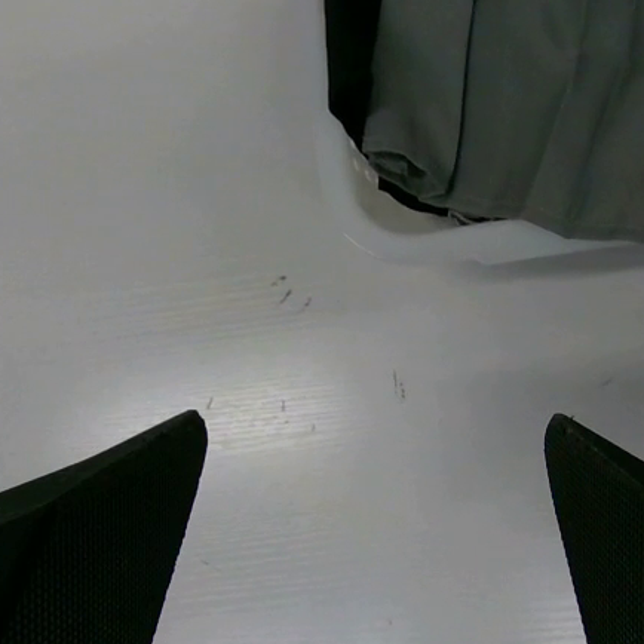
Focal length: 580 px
how far is the grey garment @ (606, 119) off the gripper centerline, left or right in m?

0.094 right

remaining TCP advance to the grey garment @ (606, 119) in m? Just the number.

0.153

